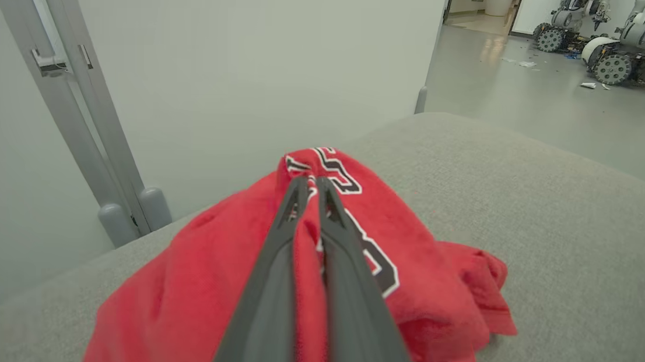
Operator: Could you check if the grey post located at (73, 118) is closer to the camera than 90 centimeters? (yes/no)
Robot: yes
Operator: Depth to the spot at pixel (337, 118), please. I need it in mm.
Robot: It's roughly 776 millimeters from the lens.
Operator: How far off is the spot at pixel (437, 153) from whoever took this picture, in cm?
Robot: It's 44.6 centimeters away.
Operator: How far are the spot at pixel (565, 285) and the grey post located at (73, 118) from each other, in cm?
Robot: Roughly 61.4 centimeters in a straight line.
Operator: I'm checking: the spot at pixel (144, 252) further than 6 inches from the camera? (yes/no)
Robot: yes
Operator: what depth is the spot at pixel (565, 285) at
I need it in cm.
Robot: Around 25.6 centimeters.
